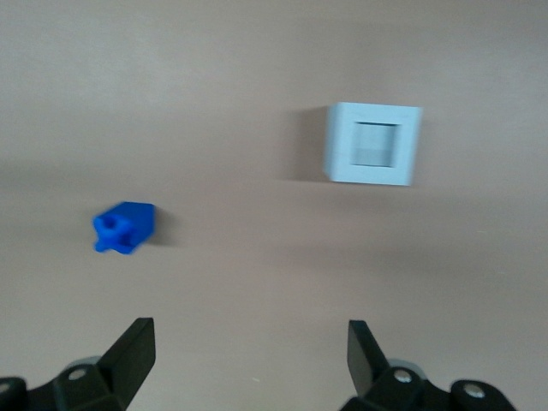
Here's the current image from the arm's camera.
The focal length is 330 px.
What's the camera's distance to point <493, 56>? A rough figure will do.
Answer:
43 centimetres
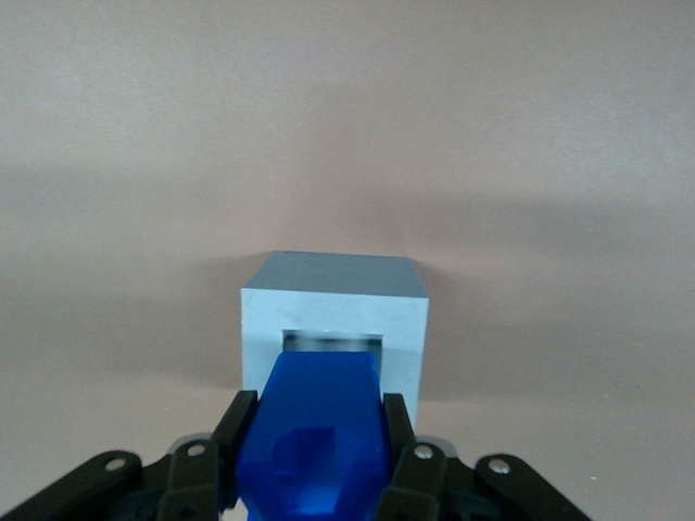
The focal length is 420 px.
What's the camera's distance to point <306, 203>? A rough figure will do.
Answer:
27 centimetres
